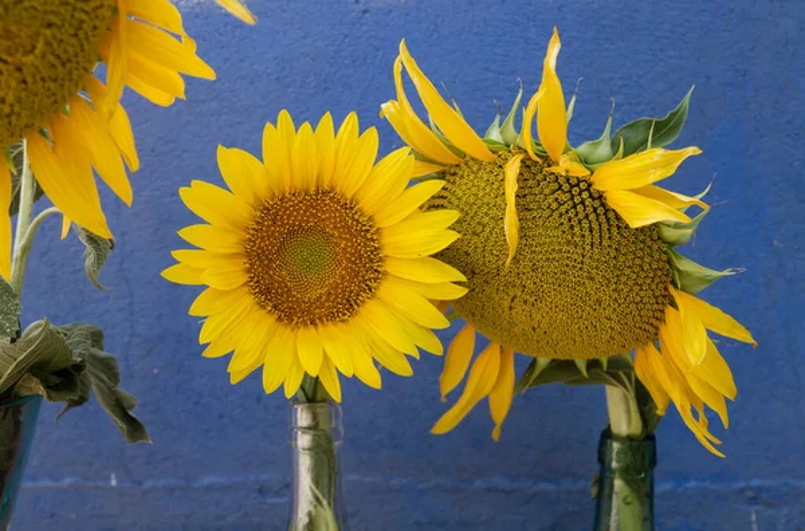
Query: What's your best estimate of how long the sunflower center disc at (553,263) is? Use centimeters. A rough figure will do. Spell it out.
Result: Thirteen centimetres.
Query: Does the drooping sunflower at (566,251) surpass 10 centimetres in width?
Result: Yes.
Query: Length of the yellow sunflower petal at (552,103)? Use centimeters. A rough figure will do. Spell it out.
Result: Seven centimetres.
